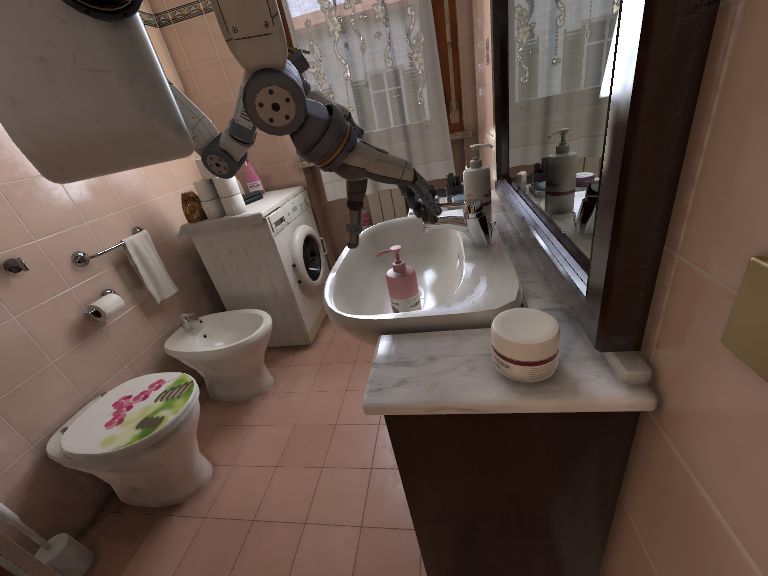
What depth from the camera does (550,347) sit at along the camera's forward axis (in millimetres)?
394

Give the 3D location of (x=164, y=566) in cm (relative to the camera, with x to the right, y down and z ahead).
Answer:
(-72.9, 92.5, 109.6)

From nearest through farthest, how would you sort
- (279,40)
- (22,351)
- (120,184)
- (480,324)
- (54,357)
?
(279,40), (480,324), (22,351), (54,357), (120,184)

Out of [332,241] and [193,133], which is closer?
[193,133]

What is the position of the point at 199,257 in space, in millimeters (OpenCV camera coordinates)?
(-1101, -182, 1970)

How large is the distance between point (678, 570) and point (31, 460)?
1.735m

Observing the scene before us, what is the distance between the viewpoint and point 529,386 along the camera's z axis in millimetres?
419

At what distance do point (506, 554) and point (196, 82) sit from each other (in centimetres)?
254.7

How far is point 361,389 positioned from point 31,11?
1.530 metres

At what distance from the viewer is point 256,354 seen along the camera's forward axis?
1.584 m

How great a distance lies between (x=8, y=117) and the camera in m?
0.386

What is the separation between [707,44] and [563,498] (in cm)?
58.7

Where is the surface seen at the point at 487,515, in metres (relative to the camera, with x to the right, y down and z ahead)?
(0.180, 0.395, 0.574)

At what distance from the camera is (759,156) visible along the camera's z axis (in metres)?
0.231

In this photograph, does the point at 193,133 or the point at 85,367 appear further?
the point at 85,367

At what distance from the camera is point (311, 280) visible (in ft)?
6.528

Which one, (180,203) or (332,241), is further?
(332,241)

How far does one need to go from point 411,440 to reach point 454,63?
1973 mm

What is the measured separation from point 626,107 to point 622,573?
0.674 m

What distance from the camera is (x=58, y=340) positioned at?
123.8cm

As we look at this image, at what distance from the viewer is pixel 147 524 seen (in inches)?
48.56

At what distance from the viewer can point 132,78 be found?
440 millimetres

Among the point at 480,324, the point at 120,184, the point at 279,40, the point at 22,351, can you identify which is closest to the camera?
the point at 279,40
